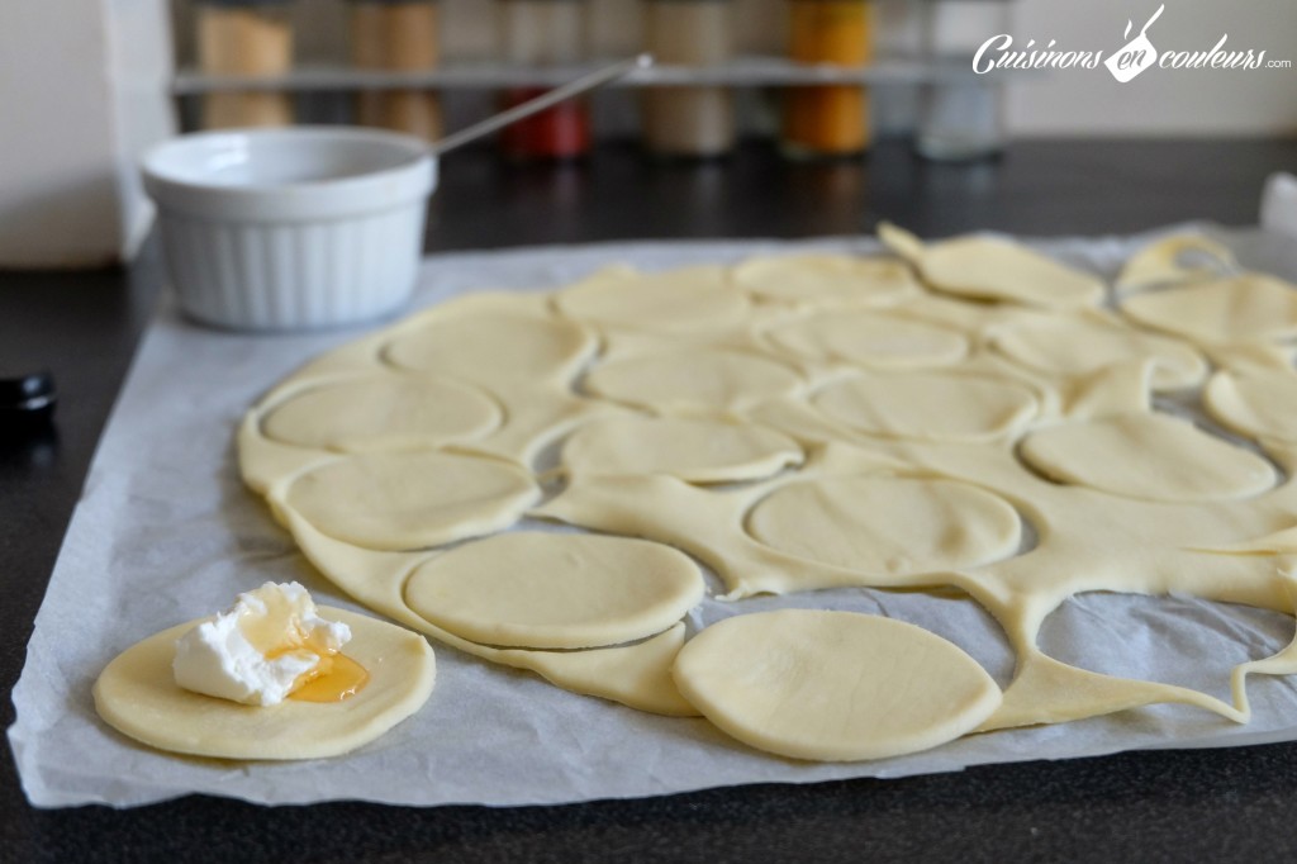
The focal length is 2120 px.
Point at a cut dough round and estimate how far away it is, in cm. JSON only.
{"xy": [271, 726], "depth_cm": 48.0}
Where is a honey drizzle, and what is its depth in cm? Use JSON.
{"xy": [331, 680], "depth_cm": 49.6}
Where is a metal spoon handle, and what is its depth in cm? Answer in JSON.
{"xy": [542, 101], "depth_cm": 74.1}
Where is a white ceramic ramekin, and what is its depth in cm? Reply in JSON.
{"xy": [290, 224], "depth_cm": 70.1}
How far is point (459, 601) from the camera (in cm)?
53.1
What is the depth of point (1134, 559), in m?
0.554
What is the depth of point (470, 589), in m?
0.536
